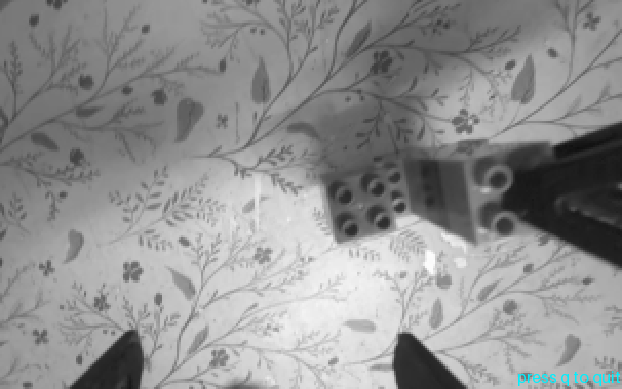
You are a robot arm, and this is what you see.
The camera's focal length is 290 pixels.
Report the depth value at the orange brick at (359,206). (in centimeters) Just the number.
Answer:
15.0
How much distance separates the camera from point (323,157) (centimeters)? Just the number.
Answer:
22.1
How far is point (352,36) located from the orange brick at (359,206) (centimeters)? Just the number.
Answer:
13.1
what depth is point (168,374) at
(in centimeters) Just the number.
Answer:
22.8
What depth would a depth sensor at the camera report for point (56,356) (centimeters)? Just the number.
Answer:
21.5
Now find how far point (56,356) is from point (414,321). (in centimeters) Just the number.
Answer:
29.2
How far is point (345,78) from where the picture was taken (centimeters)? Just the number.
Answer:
21.6
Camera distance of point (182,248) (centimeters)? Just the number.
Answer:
21.7
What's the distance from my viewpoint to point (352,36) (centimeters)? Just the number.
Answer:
21.4
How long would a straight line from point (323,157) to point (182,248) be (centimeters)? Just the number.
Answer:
12.8
